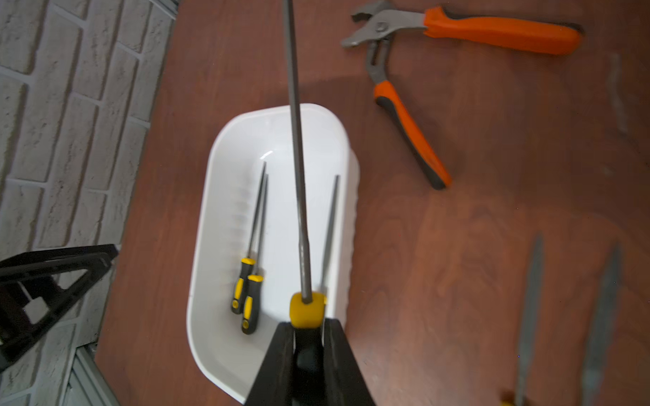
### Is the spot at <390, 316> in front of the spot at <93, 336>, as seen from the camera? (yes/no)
Yes

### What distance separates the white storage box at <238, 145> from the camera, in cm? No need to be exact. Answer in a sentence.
It's 27 cm away.

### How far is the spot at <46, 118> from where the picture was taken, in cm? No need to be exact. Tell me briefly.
About 38 cm from the camera.

